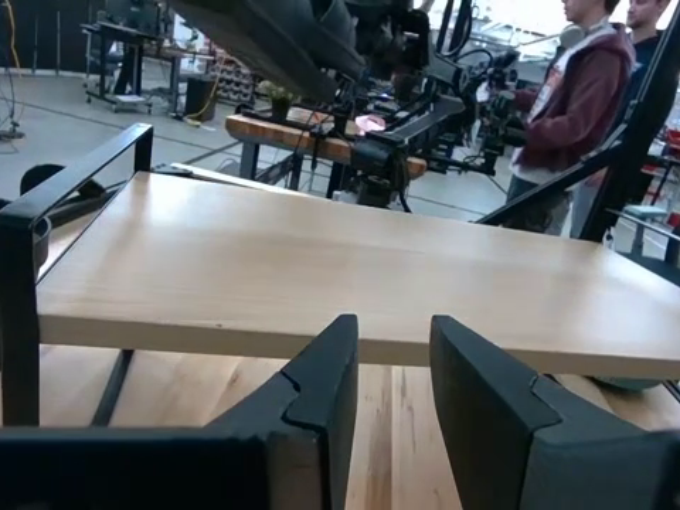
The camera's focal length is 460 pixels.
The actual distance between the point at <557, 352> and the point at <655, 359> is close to 2 inches.
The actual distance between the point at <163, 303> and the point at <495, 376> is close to 5 inches.
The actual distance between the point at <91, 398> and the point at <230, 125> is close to 63 inches.
